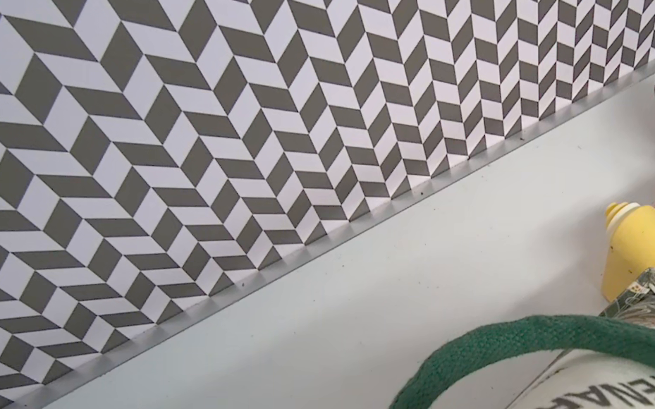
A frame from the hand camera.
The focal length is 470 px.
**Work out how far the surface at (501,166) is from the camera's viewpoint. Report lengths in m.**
0.551 metres

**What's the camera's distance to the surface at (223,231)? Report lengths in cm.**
51.2 centimetres

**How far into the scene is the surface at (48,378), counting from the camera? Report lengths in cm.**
51.8 centimetres

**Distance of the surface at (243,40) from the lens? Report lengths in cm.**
42.0 centimetres

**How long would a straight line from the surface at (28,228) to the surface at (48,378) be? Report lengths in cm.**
15.1 centimetres

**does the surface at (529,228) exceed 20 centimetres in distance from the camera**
yes

